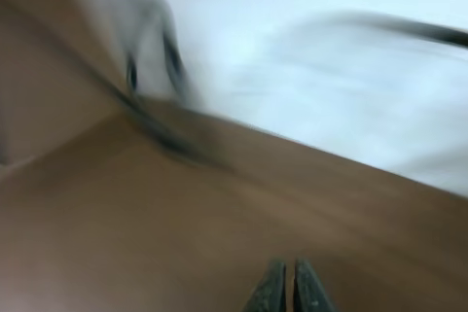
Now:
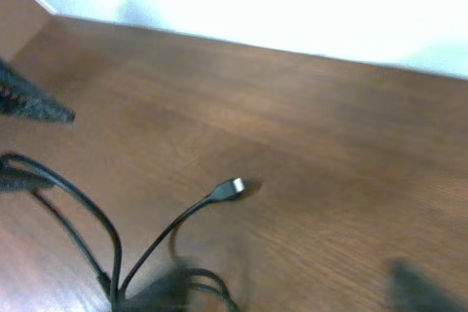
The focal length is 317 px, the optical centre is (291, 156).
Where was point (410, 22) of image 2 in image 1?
[398, 135]
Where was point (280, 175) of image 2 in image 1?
[277, 240]
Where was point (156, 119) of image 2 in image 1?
[191, 180]
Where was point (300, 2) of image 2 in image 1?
[320, 109]
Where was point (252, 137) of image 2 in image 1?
[263, 206]
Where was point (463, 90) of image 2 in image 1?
[440, 195]
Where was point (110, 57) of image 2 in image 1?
[170, 129]
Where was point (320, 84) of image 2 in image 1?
[327, 173]
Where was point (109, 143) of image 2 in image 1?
[149, 193]
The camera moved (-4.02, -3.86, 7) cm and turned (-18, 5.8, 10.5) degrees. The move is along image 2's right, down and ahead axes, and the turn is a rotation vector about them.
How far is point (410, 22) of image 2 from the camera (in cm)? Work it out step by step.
In image 1: (398, 135)
Lens distortion: small
With the camera's turn undone = (398, 135) rotated by (18, -5.8, -10.5) degrees = (355, 14)
Shift in x = 355 − 410 = -55 px
Pixels from centre = 355 − 291 = 64 px
Depth = (focal length × move right − pixels from centre × move ahead) / shift = (317 × (-4.02) − 64 × 7) / (-55) = (-1274.34 − 448) / (-55) = -1722.34 / (-55) = 31.3 cm
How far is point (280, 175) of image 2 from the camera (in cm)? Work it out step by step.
In image 1: (277, 240)
Lens distortion: small
With the camera's turn undone = (277, 240) rotated by (18, -5.8, -10.5) degrees = (252, 143)
Shift in y = 143 − 175 = -32 px
Pixels from centre = 143 − 156 = -13 px
Depth = (focal length × move down − pixels from centre × move ahead) / shift = (317 × (-3.86) − (-13) × 7) / (-32) = (-1223.62 − (-91)) / (-32) = -1132.62 / (-32) = 35.4 cm
